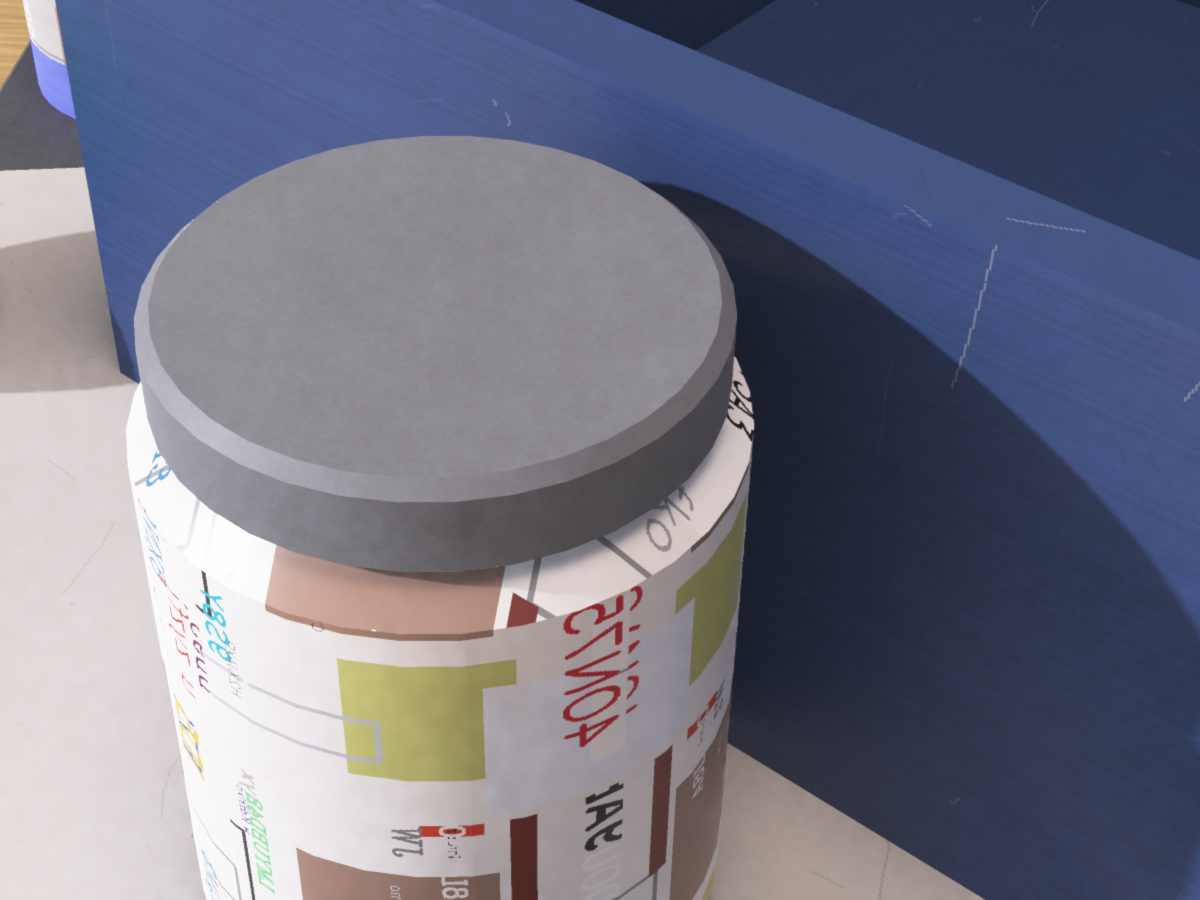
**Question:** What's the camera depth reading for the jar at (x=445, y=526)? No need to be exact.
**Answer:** Depth: 235 millimeters.

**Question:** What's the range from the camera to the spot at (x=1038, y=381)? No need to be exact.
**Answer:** 267 millimeters from the camera.

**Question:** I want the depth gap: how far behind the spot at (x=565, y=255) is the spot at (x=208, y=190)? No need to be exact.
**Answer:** I'd say 105 millimeters.

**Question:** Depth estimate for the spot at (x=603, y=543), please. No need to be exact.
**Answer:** Estimated at 247 millimeters.

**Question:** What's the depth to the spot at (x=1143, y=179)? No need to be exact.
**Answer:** Somewhere near 485 millimeters.

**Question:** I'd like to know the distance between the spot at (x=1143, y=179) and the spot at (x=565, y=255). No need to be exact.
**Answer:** Looks like 259 millimeters.

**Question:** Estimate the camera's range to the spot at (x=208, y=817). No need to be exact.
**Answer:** About 291 millimeters.

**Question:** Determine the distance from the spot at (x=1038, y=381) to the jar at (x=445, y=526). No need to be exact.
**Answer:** 83 millimeters

